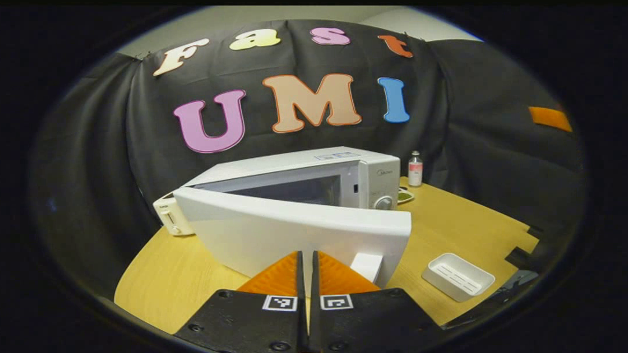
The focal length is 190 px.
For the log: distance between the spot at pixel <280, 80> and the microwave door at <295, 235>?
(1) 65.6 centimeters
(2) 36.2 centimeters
1

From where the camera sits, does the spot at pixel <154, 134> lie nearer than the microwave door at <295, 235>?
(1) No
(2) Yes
1

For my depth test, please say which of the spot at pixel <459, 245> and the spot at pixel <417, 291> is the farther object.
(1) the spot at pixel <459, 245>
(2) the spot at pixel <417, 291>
1

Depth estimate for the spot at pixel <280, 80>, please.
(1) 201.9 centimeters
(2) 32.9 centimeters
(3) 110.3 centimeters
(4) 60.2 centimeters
4

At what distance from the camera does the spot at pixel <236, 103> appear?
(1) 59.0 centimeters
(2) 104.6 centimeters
1

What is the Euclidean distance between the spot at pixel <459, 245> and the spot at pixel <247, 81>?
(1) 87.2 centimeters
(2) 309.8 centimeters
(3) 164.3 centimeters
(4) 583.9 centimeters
1

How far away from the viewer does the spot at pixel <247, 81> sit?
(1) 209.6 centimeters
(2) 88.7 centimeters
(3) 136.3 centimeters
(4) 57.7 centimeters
4

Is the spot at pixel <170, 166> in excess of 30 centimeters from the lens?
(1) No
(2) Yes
2

